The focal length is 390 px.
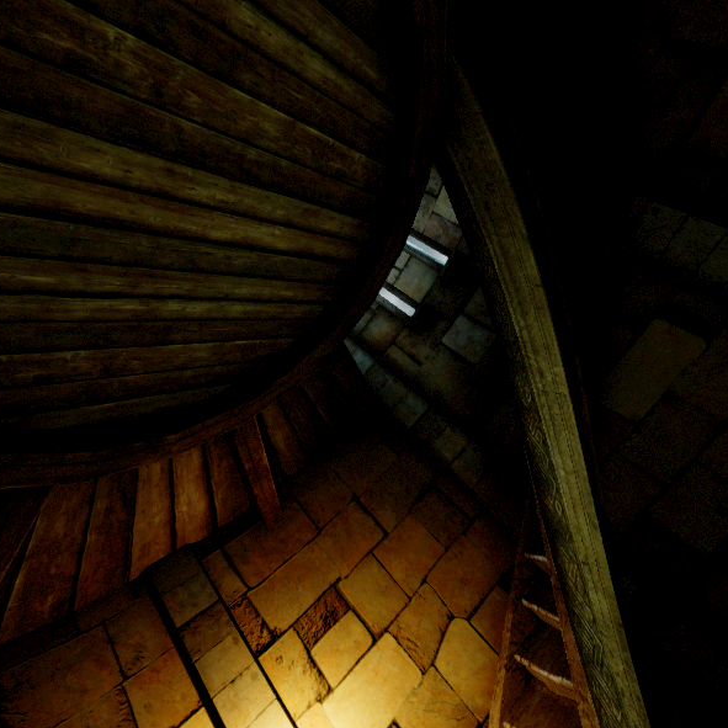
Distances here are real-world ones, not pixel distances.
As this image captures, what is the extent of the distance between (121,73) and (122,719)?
487 cm

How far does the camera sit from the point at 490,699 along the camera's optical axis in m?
4.19

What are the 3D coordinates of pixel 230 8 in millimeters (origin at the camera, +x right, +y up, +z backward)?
(-585, 1564, -1682)

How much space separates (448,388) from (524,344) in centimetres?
296

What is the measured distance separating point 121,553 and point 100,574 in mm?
271

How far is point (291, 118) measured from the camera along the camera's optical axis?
2.18 meters

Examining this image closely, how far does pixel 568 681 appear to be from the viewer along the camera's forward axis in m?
2.59

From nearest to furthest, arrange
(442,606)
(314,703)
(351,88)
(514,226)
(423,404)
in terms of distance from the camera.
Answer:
(351,88), (514,226), (314,703), (442,606), (423,404)

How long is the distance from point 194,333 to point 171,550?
129 inches

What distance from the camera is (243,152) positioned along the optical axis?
210cm

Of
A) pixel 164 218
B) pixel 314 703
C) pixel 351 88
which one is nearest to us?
pixel 164 218

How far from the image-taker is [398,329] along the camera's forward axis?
6.22m

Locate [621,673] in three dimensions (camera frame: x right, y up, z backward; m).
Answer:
(1.44, -1.73, -2.28)

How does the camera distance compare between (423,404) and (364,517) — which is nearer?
(364,517)

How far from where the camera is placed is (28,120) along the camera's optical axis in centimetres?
146

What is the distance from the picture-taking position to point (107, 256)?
1.94 metres

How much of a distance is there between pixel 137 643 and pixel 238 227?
425 centimetres

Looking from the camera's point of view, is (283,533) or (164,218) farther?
(283,533)

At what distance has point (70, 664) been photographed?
3645mm

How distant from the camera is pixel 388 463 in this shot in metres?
5.59

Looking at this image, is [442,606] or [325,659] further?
[442,606]

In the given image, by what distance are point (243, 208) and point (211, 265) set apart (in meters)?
0.39

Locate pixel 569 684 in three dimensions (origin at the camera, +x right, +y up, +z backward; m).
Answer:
(1.30, -2.02, -2.57)
